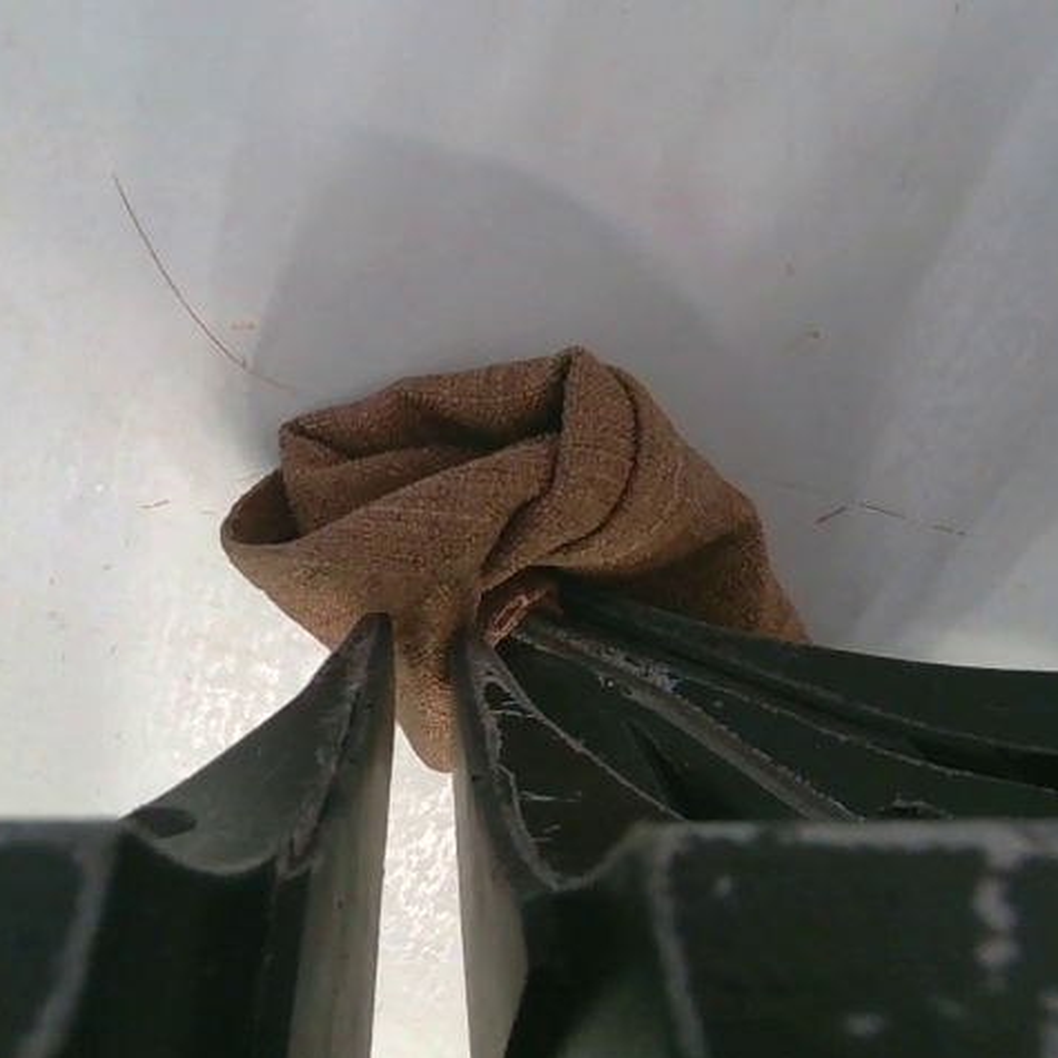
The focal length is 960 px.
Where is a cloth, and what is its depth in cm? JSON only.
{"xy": [508, 477], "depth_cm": 14.1}
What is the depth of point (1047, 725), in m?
0.124
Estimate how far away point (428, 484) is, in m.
0.141
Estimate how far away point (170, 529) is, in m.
0.181
